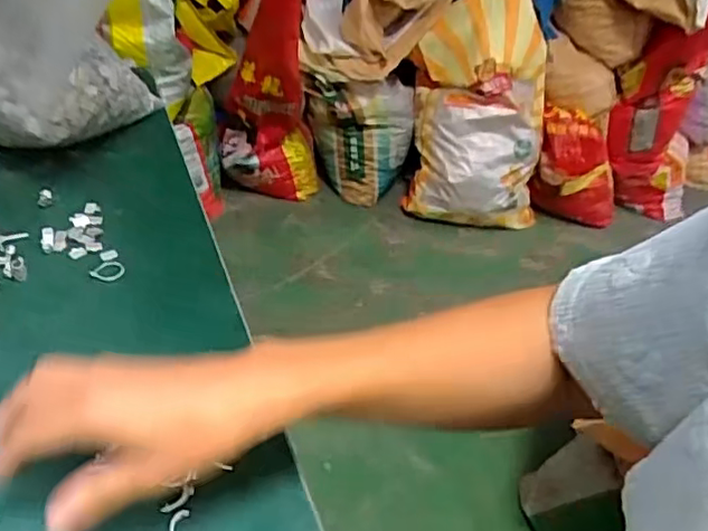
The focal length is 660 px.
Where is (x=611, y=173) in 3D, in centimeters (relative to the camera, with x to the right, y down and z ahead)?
(69.4, -24.6, 193.7)

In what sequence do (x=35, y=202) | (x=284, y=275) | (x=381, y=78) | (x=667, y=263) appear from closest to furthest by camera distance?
(x=667, y=263), (x=35, y=202), (x=284, y=275), (x=381, y=78)

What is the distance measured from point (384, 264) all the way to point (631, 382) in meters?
1.326

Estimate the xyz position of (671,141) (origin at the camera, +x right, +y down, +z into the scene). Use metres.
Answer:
(0.893, -0.347, 2.043)

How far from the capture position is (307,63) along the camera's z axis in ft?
5.544

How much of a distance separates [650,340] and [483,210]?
1549 millimetres

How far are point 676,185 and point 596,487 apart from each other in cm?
125.3

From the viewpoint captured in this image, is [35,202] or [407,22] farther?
[407,22]

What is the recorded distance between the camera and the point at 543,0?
1.827m

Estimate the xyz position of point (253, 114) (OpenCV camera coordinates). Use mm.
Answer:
(-250, -365, 1609)

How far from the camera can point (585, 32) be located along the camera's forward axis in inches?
72.34

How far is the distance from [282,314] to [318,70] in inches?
25.67

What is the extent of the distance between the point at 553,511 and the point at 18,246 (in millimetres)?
975

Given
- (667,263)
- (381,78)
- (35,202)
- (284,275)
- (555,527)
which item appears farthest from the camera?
(381,78)

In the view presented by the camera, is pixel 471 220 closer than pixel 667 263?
No

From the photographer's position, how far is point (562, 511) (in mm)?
1115

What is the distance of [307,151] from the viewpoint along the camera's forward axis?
1.802 m

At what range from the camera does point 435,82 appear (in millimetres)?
1813

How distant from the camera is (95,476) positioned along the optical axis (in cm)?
27.5

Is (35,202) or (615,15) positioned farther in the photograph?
(615,15)

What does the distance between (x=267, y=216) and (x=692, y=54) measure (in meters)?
1.133

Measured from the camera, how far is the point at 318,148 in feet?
5.900

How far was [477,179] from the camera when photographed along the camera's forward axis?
1.796 m
